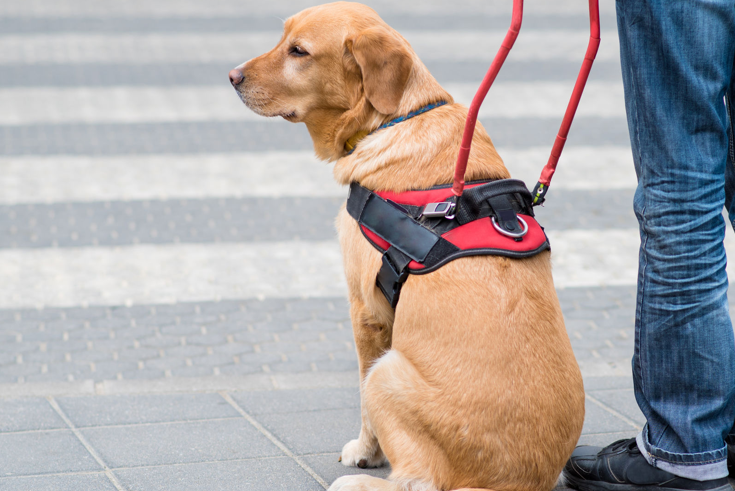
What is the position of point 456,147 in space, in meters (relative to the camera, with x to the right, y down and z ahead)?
(0.23, -0.25, 6.14)

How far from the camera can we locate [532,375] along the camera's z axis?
5.65m

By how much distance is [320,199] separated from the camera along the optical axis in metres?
11.6

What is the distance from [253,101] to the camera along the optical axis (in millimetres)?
6672

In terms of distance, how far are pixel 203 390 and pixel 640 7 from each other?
2499 mm

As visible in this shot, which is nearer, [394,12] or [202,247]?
[202,247]

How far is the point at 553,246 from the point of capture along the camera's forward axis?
10.4 meters

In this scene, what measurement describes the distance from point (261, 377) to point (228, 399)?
403 mm

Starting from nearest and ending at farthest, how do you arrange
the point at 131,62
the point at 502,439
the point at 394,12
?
the point at 502,439 → the point at 131,62 → the point at 394,12

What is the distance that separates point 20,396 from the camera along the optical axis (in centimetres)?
736

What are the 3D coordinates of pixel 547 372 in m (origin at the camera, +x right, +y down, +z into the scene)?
(0.43, 0.30, 5.69)

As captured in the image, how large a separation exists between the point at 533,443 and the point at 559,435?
0.34ft

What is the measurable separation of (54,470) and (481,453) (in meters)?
1.30

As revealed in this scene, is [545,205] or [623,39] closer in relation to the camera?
[623,39]

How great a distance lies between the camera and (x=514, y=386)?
5.60m

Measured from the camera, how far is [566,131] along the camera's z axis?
5957mm

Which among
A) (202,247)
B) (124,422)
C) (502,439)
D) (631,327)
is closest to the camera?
(502,439)

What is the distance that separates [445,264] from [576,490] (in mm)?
771

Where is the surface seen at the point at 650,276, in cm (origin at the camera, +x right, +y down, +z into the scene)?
(68, 8, 580)

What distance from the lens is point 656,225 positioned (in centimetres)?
572

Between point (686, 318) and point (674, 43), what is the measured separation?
69cm

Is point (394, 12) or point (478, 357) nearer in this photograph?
point (478, 357)

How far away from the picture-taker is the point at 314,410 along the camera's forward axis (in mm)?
7229
